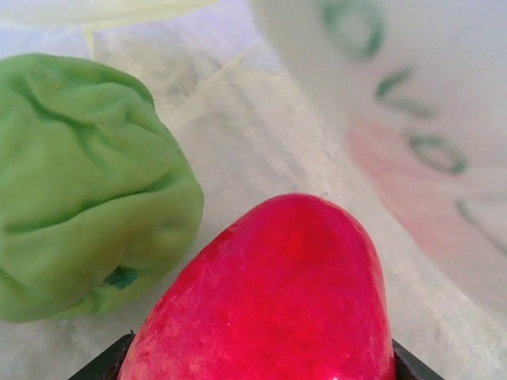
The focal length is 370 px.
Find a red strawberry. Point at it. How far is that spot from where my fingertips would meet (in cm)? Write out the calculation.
Where the fingertips would meet: pixel (252, 352), depth ≈ 9.6 cm
Red strawberry: pixel (264, 351), depth ≈ 7.1 cm
Forward = object depth - fingertip depth = 7.1 - 9.6 = -2.5 cm
Right of the fingertips ≈ 0.2 cm
Down from the fingertips ≈ -0.9 cm
Straight-line distance = √(forward² + right² + down²) = √((-2.5)² + 0.2² + (-0.9)²) = 2.7 cm
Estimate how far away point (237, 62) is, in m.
0.198
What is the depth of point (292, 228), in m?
0.091
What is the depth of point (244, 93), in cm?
18.7
